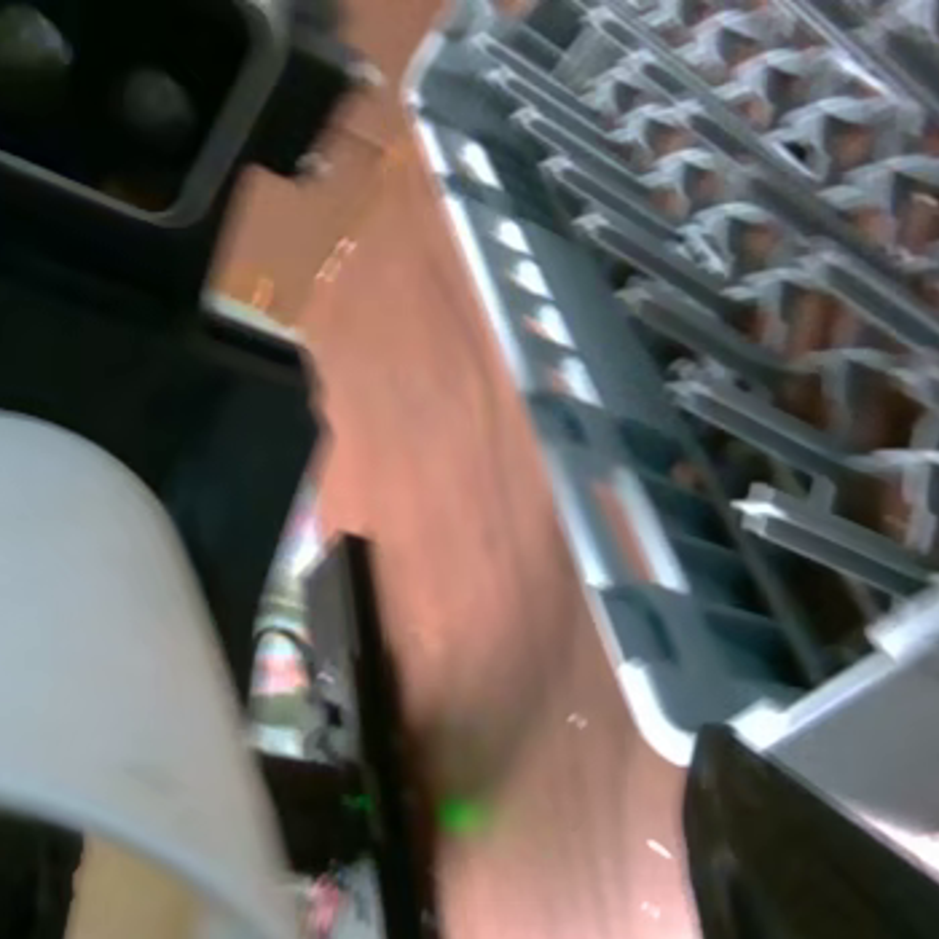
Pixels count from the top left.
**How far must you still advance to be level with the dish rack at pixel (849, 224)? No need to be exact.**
27 centimetres

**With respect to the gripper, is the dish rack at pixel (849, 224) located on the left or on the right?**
right

